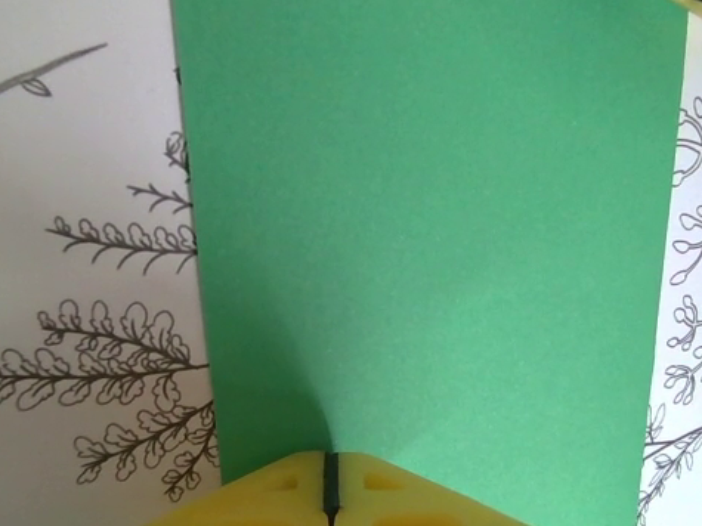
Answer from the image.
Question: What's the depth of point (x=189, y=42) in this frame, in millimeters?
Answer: Looks like 69 mm.

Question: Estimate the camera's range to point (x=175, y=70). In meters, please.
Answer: About 0.069 m.

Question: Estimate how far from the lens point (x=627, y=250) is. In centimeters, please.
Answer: It's about 11.9 cm away.

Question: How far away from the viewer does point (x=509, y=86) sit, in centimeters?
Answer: 9.4 cm or so.

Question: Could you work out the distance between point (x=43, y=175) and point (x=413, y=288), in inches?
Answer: Roughly 2.2 in.

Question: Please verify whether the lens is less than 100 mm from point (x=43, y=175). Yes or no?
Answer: Yes.

